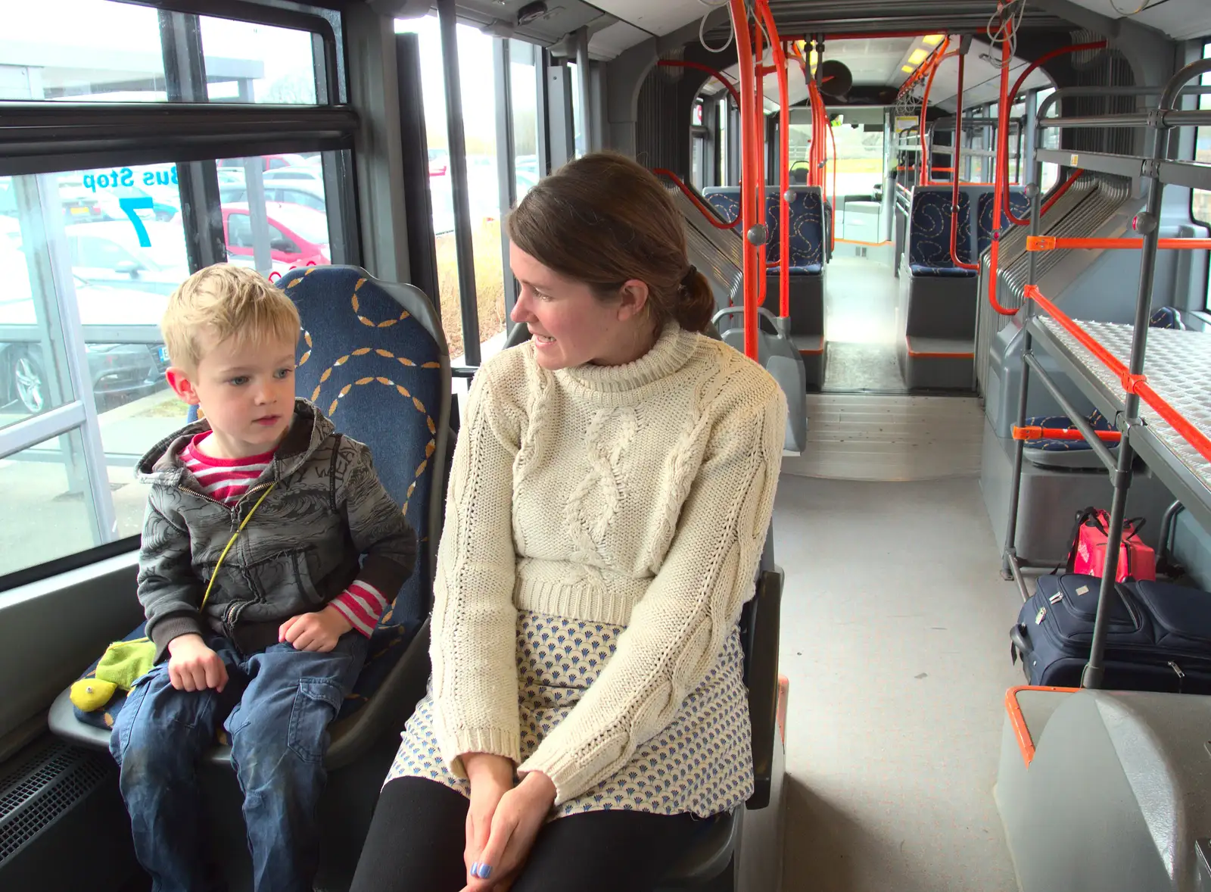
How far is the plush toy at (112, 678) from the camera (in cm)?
178.2
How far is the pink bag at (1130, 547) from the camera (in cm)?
333.2
